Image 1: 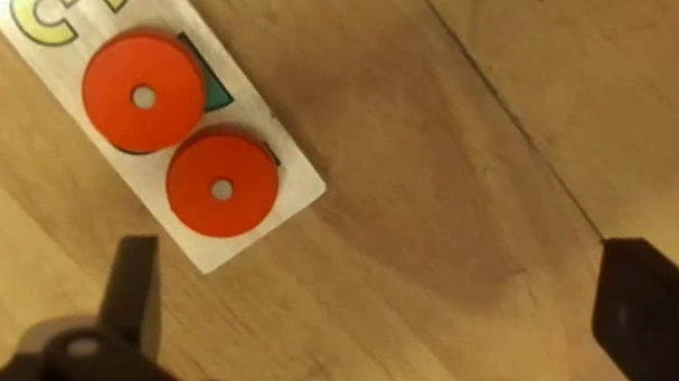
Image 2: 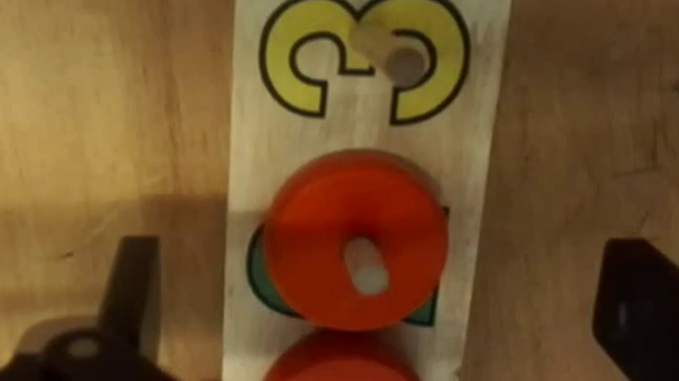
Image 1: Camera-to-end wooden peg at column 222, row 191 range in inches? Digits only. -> 10.2
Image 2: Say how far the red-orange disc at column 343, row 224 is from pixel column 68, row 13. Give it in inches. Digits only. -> 2.8
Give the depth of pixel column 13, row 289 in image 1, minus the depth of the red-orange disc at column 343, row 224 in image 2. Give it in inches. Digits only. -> 4.4
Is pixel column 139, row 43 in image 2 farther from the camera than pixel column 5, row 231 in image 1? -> nope
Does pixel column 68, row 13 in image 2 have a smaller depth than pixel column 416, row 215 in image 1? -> yep
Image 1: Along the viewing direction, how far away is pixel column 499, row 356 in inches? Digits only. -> 12.7
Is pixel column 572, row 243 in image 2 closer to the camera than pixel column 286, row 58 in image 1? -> yep
